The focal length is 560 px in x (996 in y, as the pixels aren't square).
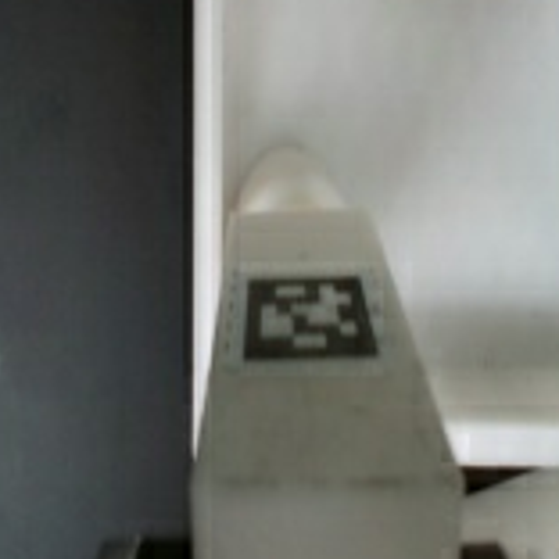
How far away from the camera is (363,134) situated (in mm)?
163

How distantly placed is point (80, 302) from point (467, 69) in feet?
0.390

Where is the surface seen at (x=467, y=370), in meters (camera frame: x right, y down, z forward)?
(0.057, 0.016, 0.173)

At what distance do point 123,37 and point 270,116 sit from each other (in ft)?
0.140

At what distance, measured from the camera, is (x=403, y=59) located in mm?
161

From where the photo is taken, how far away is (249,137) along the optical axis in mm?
160

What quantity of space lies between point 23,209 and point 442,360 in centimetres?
12.6

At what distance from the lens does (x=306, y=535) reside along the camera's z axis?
66 millimetres

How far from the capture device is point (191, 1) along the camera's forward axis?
0.518 feet

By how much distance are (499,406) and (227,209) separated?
8.3 centimetres

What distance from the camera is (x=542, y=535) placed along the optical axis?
0.543 feet

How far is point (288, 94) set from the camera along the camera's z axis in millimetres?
160

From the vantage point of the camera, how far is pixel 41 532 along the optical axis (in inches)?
6.95

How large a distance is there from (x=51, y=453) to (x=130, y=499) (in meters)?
0.025

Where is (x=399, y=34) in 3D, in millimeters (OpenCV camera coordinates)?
(34, -39, 160)

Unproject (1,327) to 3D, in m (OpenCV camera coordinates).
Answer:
(-0.082, 0.008, 0.167)

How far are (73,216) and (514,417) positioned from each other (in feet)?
0.419

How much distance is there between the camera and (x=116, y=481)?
6.94 inches
